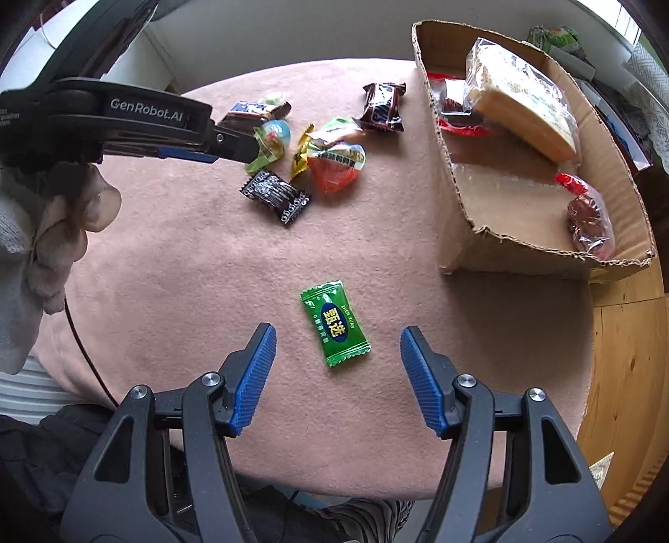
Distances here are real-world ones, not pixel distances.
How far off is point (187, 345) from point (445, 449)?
0.185 meters

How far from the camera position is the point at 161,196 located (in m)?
0.206

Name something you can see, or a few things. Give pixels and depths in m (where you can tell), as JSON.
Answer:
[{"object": "green candy", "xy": [335, 324], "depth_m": 0.142}, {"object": "cardboard box", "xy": [473, 209], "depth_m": 0.153}, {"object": "wrapped sandwich", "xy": [521, 96], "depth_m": 0.123}, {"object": "wooden floor", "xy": [623, 359]}]

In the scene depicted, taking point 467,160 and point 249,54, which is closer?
point 467,160

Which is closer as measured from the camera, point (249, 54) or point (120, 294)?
point (120, 294)

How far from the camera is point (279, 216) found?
6.84 inches

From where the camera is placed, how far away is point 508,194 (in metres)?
0.152

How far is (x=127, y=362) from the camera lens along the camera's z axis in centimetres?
15.7

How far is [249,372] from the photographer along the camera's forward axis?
8.2 cm

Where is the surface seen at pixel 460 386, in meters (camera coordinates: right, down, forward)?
(0.041, 0.040, 0.071)

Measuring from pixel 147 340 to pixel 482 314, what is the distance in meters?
0.244

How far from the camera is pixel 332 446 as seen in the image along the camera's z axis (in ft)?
0.411

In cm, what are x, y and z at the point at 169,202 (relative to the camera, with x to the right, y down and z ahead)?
(-15.6, -5.8, 20.1)

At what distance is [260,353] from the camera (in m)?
0.096

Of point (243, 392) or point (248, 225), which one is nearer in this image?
point (243, 392)

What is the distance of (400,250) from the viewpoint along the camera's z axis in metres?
0.158

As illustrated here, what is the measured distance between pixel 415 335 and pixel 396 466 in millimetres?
91

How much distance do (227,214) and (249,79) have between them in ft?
0.659
